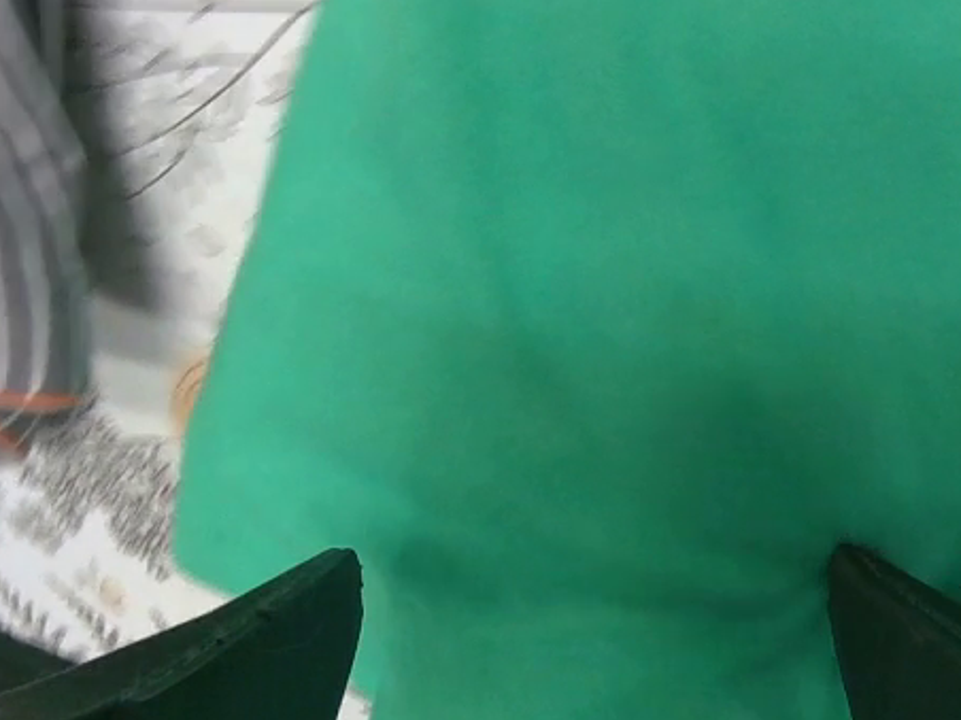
1. Which side of the striped fabric seen at (3, 277) would you tap to send it away from the middle of the picture, right or left?
Right.
2. If the left and right halves of the photo were swapped, would the part of the cloth seen at (679, 266) end up in the left half?
Yes.
3. If the left and right halves of the photo were swapped, would the part of the striped fabric seen at (3, 277) end up in the right half?
Yes.
